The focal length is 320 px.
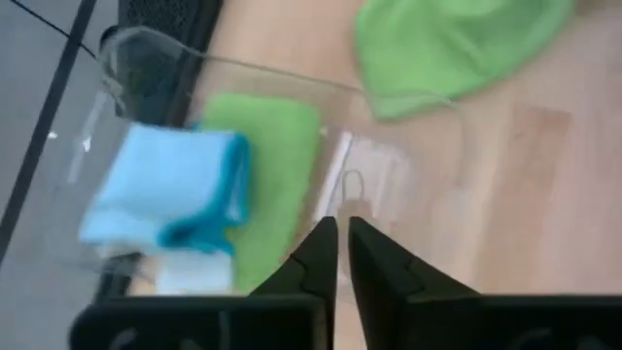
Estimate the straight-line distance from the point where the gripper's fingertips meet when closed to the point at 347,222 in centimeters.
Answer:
17.7

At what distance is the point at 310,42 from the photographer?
1.009 feet

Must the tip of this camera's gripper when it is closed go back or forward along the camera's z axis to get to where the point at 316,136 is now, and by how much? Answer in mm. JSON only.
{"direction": "forward", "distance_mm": 125}

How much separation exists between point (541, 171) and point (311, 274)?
0.925ft

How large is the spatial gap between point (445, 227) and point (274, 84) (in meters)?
0.207

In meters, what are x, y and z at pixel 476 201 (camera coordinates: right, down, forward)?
(0.142, 0.021, 0.271)

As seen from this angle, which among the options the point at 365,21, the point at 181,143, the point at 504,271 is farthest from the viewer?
the point at 365,21

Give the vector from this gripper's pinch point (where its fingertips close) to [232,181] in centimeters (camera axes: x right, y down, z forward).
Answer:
(-6.8, -1.7, 11.6)

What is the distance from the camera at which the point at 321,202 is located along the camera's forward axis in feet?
0.950

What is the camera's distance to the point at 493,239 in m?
0.266

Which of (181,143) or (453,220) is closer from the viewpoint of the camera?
(181,143)

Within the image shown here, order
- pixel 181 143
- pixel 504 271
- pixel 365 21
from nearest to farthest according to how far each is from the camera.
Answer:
1. pixel 181 143
2. pixel 504 271
3. pixel 365 21

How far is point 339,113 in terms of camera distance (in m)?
0.296

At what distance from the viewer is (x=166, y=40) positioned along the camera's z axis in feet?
1.059

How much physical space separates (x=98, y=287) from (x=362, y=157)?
0.286 metres

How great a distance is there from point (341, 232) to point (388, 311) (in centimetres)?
22.0

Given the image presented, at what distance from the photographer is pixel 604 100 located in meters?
0.266

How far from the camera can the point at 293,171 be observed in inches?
9.35

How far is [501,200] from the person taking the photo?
0.882 feet

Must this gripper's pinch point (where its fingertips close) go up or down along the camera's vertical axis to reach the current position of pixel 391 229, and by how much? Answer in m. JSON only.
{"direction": "down", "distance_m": 0.027}

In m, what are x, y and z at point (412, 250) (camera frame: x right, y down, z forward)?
(0.087, 0.063, 0.275)

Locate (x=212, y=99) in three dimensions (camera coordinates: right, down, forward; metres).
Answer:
(-0.085, -0.066, 0.263)

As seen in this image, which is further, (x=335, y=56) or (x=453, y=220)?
(x=335, y=56)

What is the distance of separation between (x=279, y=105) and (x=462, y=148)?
0.540 ft

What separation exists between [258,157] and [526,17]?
25.1cm

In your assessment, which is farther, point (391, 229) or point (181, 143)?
point (391, 229)

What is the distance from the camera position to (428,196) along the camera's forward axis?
27.7 centimetres
